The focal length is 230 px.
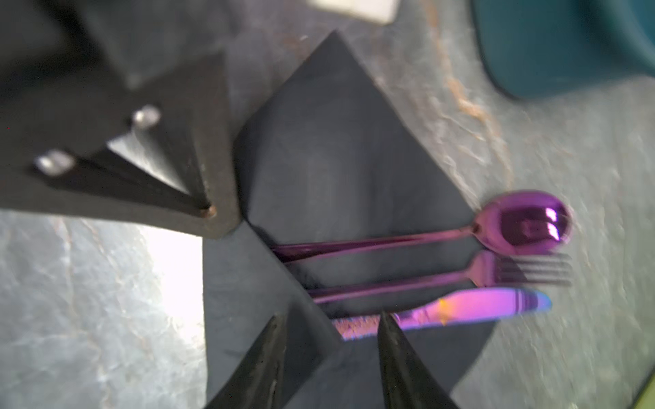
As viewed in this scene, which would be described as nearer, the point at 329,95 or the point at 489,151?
the point at 329,95

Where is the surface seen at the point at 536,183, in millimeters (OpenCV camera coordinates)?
(146, -9, 164)

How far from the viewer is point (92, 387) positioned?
0.356ft

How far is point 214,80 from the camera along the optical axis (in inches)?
2.41

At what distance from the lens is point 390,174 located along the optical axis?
13.6cm

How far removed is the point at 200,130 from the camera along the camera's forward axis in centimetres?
6.9

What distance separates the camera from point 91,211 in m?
0.07

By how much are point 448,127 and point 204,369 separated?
0.19 meters

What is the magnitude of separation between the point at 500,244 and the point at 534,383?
0.390 feet

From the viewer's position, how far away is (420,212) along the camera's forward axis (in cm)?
14.1

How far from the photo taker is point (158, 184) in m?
0.09

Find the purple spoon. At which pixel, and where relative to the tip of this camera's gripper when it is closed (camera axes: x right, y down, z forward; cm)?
(525, 223), offset (11.4, -3.6, 4.0)

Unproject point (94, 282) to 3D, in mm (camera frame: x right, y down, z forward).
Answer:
(-111, 38, 107)

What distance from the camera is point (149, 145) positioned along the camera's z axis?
0.11 metres

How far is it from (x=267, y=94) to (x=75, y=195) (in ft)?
0.28

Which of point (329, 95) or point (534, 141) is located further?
point (534, 141)

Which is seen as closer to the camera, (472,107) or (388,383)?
(388,383)

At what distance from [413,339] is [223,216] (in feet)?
0.43

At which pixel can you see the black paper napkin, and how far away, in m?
(340, 169), 0.129 m
